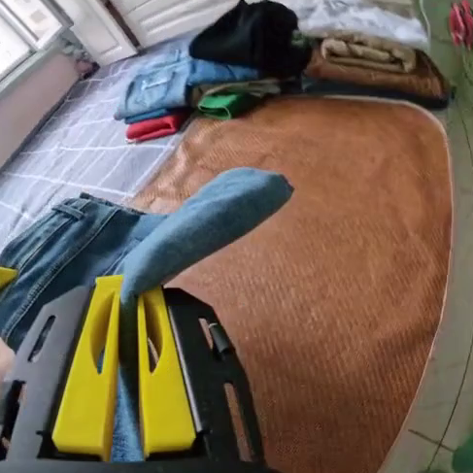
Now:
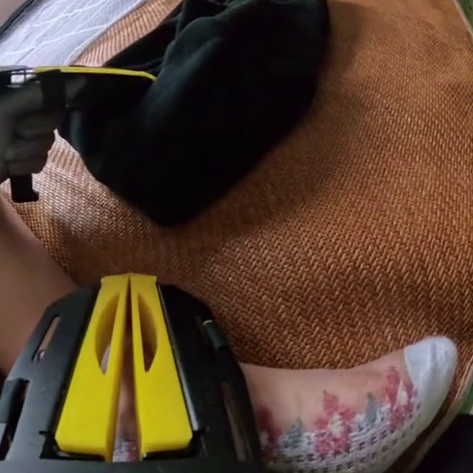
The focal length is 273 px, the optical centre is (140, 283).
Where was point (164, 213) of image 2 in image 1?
hidden
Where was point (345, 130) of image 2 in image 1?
[275, 390]
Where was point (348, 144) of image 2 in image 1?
[274, 401]
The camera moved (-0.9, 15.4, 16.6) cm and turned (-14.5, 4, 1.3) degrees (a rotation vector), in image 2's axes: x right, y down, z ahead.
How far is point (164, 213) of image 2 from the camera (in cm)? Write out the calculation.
Match in image 1: hidden, so can't triangulate
Estimated depth ≈ 18.7 cm
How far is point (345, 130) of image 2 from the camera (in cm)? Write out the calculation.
Match in image 1: (275, 390)
Lens distortion: too large to triangulate
Estimated depth ≈ 14.5 cm
